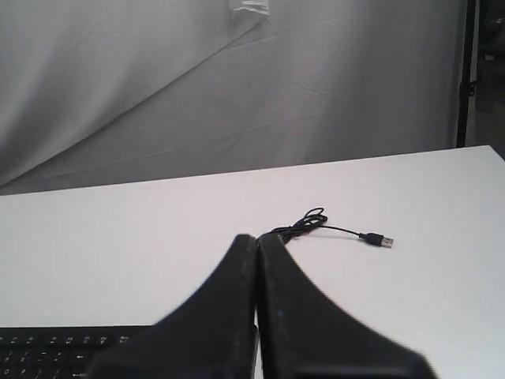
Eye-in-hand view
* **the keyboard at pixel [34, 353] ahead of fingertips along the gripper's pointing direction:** 21.2 centimeters.
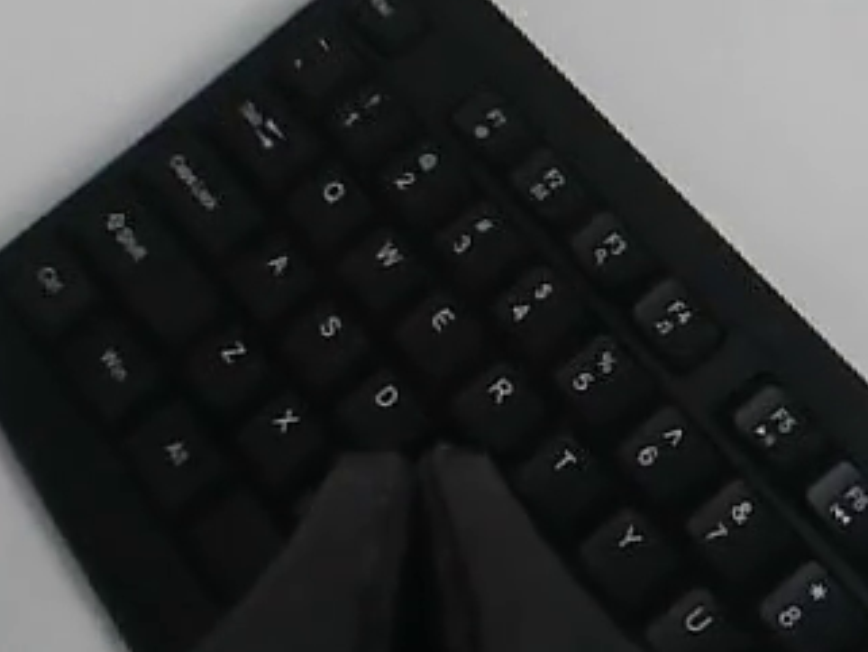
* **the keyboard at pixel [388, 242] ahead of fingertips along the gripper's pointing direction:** 16.6 centimeters.
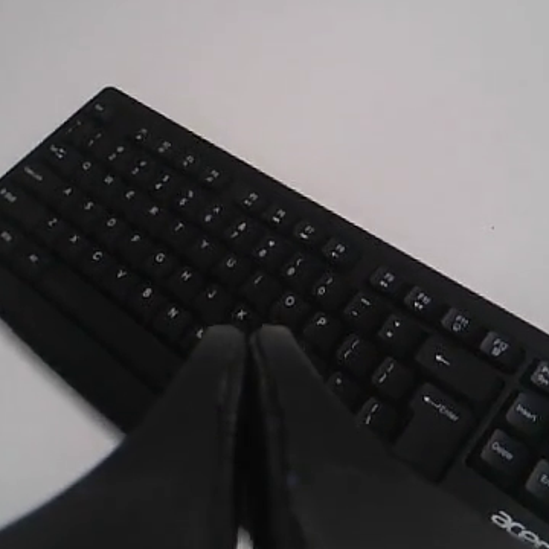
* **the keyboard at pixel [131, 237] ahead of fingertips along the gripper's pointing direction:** 26.9 centimeters.
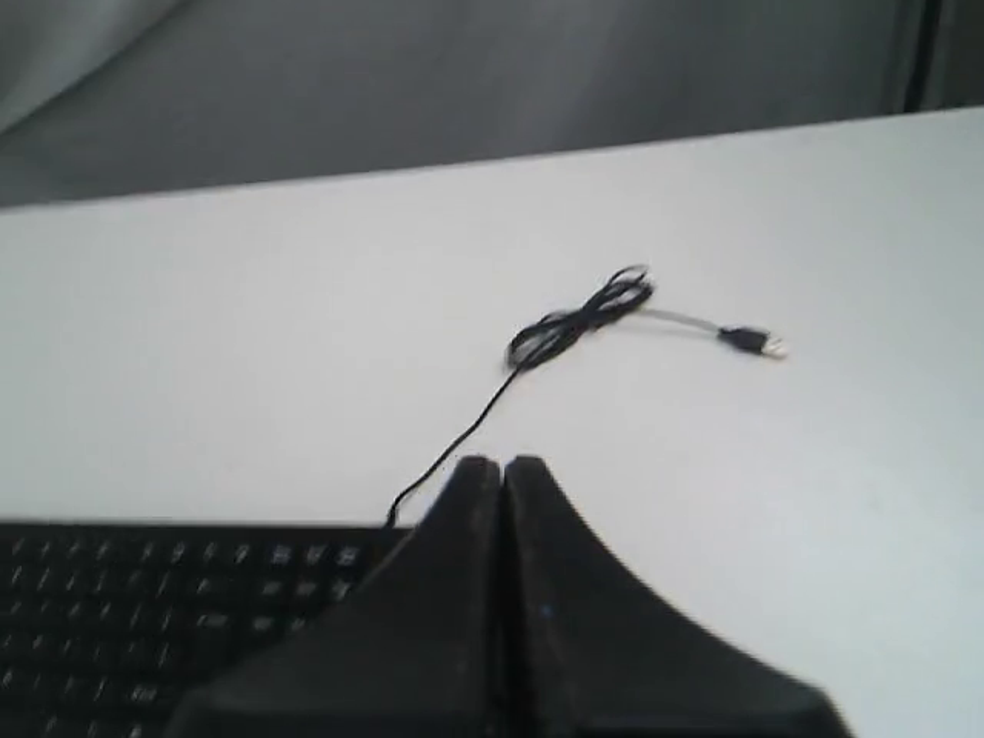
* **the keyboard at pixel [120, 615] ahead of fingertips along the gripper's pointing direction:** 23.1 centimeters.
